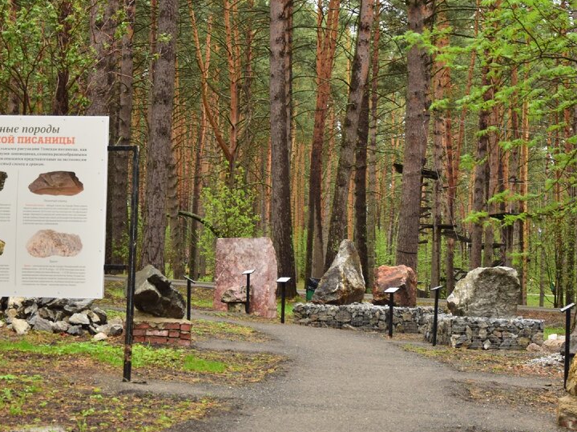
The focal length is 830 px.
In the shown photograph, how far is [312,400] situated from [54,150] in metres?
3.59

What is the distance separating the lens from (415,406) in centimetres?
862

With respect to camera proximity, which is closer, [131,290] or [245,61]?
[131,290]

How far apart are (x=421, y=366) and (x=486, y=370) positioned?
3.24 ft

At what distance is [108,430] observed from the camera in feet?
21.2

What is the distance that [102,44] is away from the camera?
42.4 ft

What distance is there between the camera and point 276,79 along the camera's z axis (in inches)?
830

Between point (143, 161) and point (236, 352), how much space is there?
3077 cm

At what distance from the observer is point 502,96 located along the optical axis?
6904mm

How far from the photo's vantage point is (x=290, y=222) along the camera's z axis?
69.3 ft

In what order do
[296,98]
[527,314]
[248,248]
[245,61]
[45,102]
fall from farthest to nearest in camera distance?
1. [296,98]
2. [245,61]
3. [527,314]
4. [248,248]
5. [45,102]

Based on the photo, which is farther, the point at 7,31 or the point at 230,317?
the point at 230,317

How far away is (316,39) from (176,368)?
26335mm

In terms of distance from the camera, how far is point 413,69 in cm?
1954

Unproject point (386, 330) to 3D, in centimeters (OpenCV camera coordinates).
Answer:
(207, 243, 1748)

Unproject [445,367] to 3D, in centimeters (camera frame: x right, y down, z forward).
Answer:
(228, 221, 1202)

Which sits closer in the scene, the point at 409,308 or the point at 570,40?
the point at 570,40

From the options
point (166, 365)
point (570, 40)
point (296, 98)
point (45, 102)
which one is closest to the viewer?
point (570, 40)

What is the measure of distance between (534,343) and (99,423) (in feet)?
34.9

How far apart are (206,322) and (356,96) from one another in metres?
8.77

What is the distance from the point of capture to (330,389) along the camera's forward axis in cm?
945

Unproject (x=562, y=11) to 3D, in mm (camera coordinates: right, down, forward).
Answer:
(2200, -1647, 6538)

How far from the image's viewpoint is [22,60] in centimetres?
1142
